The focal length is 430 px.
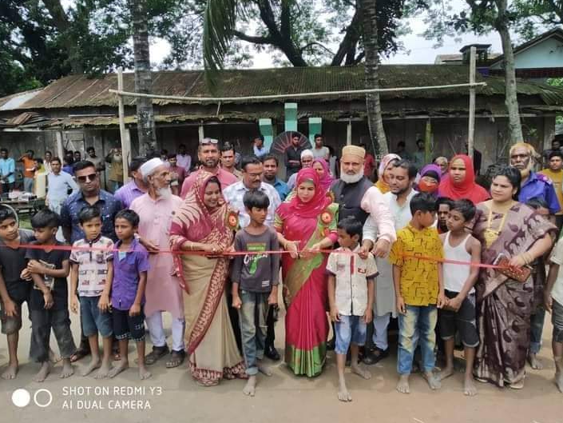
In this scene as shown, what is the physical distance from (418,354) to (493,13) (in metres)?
8.58

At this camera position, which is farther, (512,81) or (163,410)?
(512,81)

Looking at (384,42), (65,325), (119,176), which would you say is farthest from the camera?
(384,42)

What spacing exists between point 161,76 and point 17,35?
32.4 ft

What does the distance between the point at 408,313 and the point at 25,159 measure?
13031 mm

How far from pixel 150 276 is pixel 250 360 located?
1.14 m

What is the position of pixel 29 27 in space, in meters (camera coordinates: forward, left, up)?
(19.40, 11.37, 8.30)

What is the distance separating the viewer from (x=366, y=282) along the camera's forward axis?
3311 mm

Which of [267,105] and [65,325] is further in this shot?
[267,105]

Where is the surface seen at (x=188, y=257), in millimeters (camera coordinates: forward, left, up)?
(3395, 739, -366)

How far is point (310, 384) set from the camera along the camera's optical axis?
3.37m

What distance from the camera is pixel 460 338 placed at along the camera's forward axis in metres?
3.56

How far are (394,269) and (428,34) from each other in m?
16.2

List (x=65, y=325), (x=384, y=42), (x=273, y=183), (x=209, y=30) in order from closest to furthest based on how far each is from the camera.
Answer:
1. (x=65, y=325)
2. (x=273, y=183)
3. (x=209, y=30)
4. (x=384, y=42)

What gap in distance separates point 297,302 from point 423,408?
1172 millimetres

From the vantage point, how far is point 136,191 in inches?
162

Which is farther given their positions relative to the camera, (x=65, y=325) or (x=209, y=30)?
(x=209, y=30)

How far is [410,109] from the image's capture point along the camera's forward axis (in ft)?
39.5

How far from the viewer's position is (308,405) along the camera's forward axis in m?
3.09

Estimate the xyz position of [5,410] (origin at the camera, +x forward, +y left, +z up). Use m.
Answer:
(3.08, 1.98, -1.43)

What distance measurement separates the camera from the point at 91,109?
43.3 ft

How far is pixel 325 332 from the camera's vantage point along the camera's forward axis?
347 centimetres

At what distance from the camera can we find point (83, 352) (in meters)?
3.90
